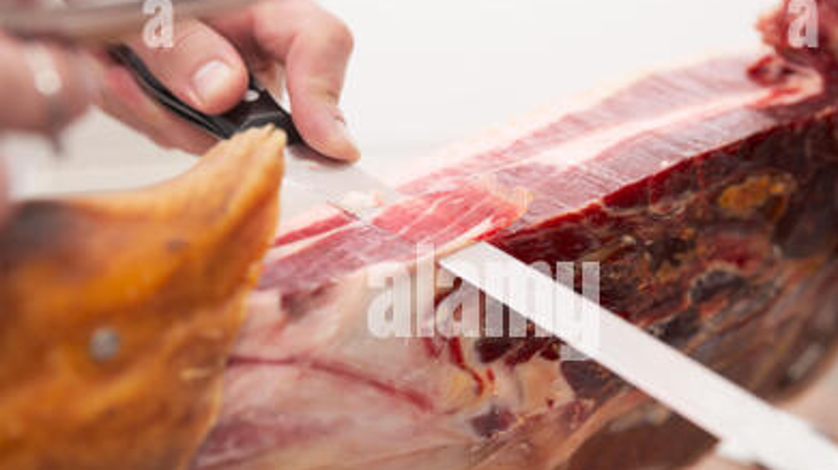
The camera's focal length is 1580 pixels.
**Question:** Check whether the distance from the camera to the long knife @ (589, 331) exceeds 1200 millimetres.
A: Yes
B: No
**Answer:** B

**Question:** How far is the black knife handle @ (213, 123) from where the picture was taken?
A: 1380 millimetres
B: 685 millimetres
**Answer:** B

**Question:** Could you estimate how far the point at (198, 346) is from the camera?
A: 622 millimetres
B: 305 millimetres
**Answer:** A

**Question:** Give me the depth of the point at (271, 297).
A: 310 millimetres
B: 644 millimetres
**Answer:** B

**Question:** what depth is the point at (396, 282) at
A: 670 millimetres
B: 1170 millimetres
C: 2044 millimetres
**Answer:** A

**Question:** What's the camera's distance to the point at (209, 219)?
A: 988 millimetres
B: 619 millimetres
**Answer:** B

